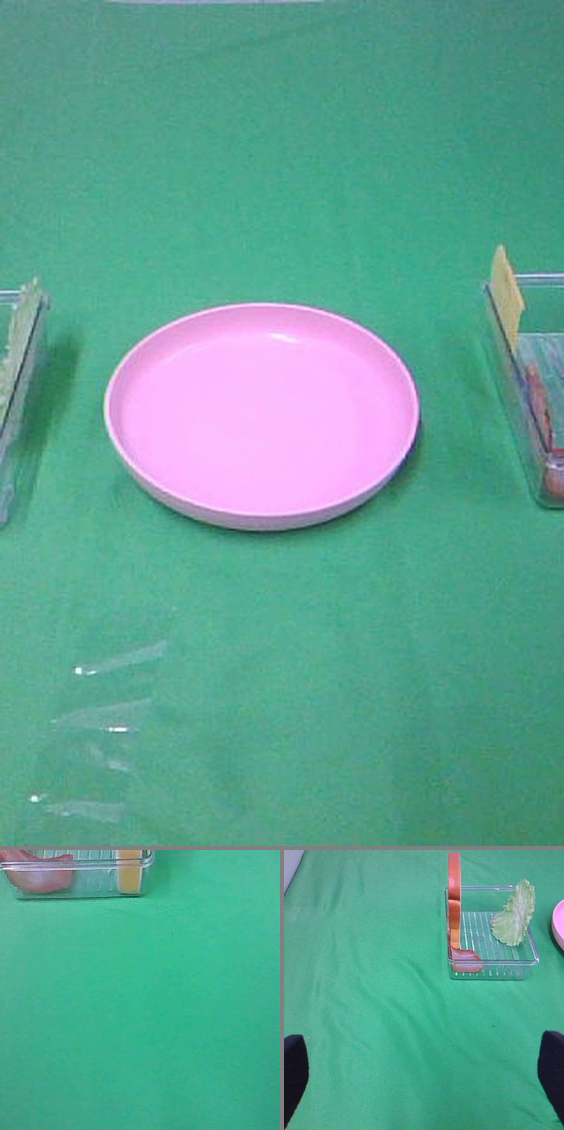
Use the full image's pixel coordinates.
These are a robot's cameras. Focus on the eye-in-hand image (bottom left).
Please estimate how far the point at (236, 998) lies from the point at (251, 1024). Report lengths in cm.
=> 2.4 cm
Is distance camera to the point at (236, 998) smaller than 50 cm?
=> Yes
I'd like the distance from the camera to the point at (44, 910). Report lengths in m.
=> 0.428 m
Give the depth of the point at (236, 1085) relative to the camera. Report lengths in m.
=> 0.343 m
